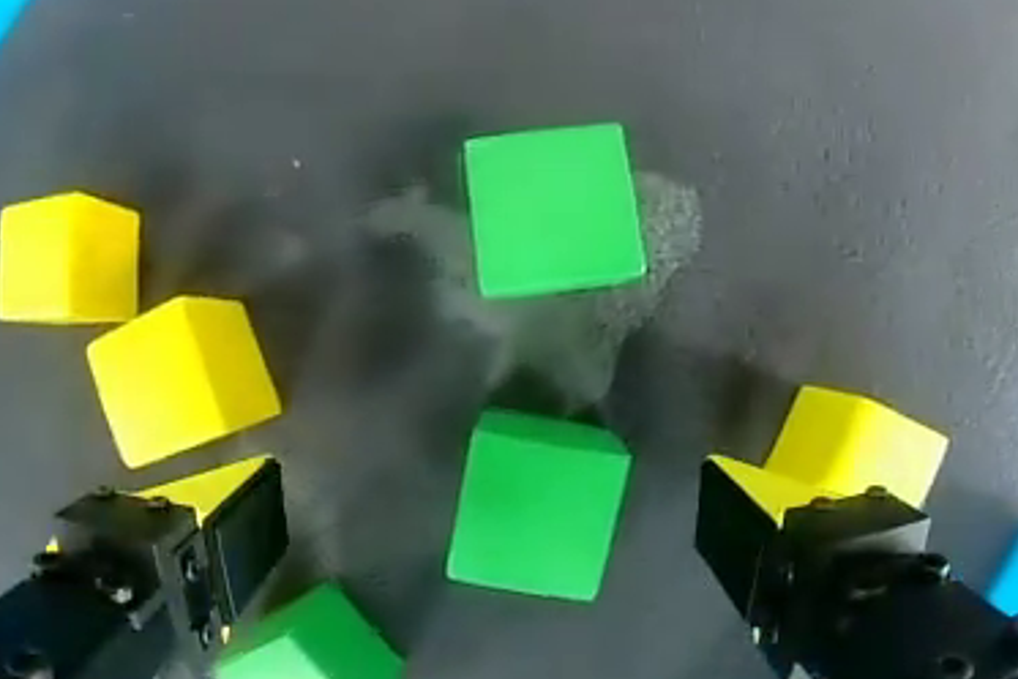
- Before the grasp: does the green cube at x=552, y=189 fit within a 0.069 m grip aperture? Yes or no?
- Yes.
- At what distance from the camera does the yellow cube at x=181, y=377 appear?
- About 0.098 m from the camera.
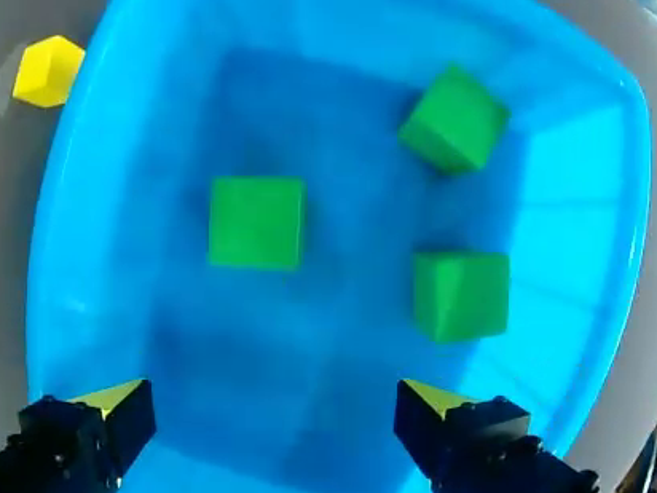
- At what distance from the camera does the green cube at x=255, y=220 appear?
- About 0.104 m from the camera.
